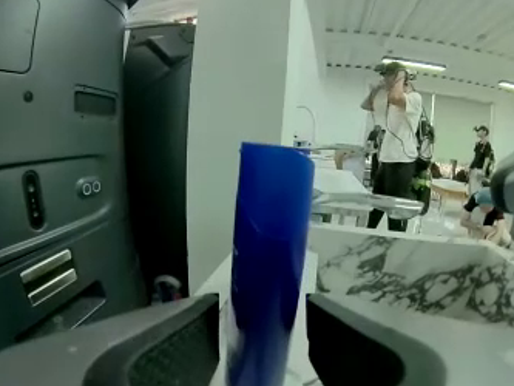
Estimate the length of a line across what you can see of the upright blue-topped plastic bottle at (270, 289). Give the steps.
Actual span ~ 2.6 cm
Edges: (230, 286), (299, 292)
Span in the image = sqrt((299 - 230)**2 + (292 - 286)**2) = 69 px
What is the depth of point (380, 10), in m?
2.607
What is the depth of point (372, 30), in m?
3.214
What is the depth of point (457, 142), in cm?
379.1
